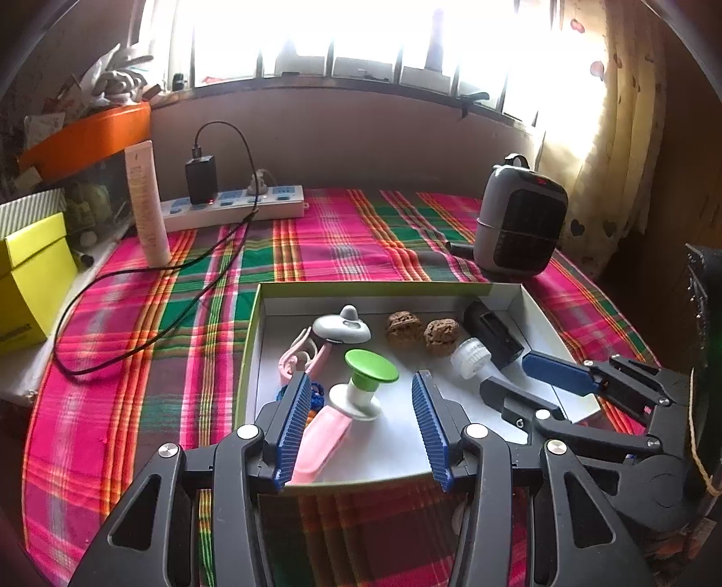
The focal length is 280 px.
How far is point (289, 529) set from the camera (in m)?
0.110

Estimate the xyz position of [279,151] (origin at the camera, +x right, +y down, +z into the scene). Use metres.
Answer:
(-0.159, -0.303, 0.465)

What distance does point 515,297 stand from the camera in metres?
0.247

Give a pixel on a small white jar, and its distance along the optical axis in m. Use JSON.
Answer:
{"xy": [469, 356], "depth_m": 0.183}

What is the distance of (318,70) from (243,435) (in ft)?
1.955

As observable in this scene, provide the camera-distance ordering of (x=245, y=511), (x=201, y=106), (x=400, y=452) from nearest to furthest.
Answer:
(x=245, y=511) < (x=400, y=452) < (x=201, y=106)

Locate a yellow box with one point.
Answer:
(32, 276)

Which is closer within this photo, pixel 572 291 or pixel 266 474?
pixel 266 474

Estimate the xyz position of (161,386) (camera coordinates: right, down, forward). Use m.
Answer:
(-0.147, 0.059, 0.160)

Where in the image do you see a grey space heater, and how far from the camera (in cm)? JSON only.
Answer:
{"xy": [518, 221], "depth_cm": 26.2}

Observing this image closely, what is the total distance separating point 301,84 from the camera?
395 millimetres

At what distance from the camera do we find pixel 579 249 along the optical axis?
621 mm

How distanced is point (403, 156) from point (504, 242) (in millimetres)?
356

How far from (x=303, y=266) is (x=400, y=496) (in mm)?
226

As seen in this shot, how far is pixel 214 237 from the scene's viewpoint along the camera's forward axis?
31.7 cm

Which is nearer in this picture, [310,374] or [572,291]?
[310,374]

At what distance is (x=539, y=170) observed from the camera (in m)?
0.552

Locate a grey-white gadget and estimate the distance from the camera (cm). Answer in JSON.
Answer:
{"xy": [341, 327], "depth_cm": 18.7}

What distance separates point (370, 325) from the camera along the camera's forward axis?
227mm

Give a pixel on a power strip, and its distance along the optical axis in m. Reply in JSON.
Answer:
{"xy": [235, 205], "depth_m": 0.337}

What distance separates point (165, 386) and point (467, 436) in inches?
7.77

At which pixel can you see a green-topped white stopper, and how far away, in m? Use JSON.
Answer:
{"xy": [365, 383], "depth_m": 0.152}

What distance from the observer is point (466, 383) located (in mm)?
194
